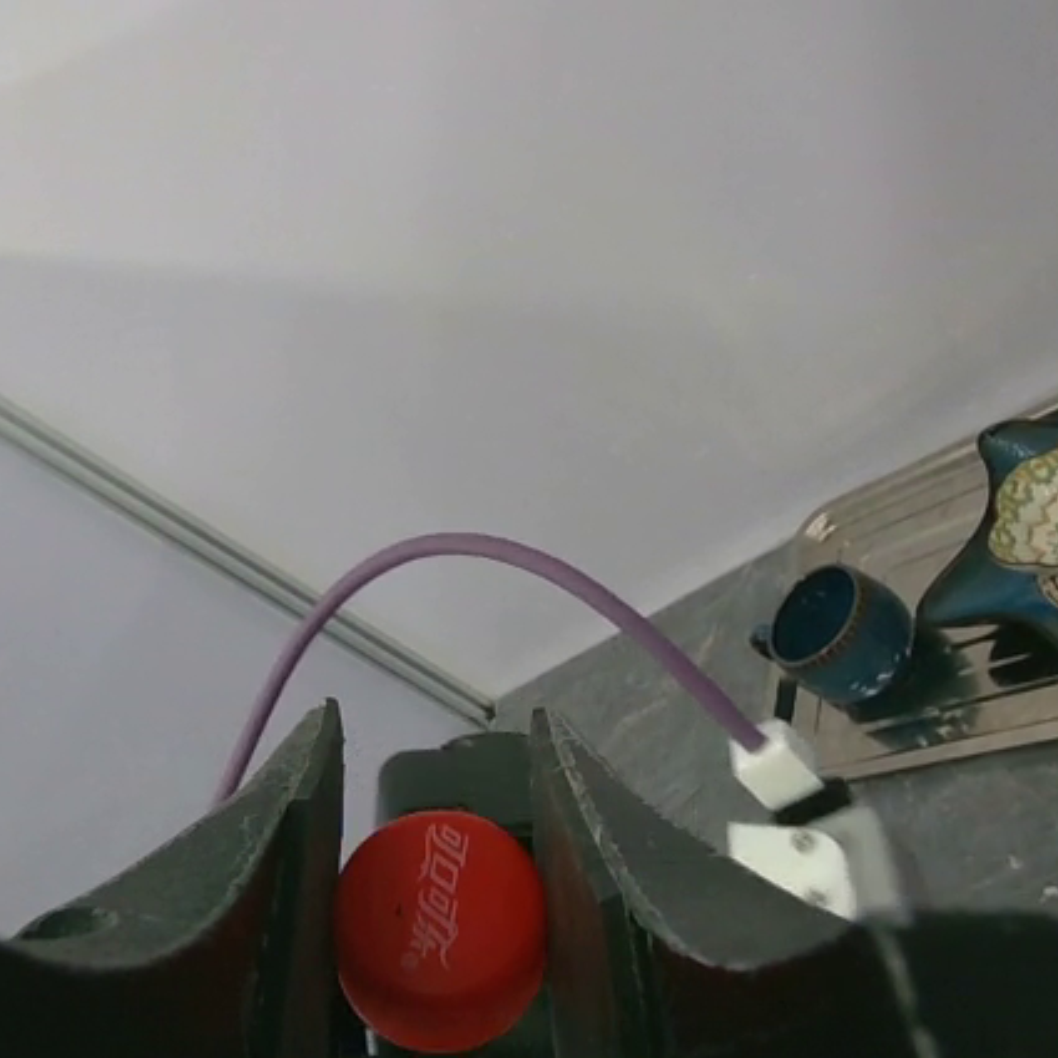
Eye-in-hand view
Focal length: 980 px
From the camera's viewpoint, on which side of the red cap at 439,909 is the dark blue glazed cup not located: right or left?
left
Would you be wrong to say the dark blue glazed cup is in neither the centre nor the right of the picture?
yes
With focus locked on the dark blue glazed cup, does the red cap at 439,909 sit behind the focus or in front of the focus?
in front of the focus
Would the dark blue glazed cup need a longer hook than the red cap at 439,909 to pull it in to the camera?
yes
If this photo were printed and then turned round through a full circle, which side would the rectangular metal tray at 902,524 be on, left or right?
right
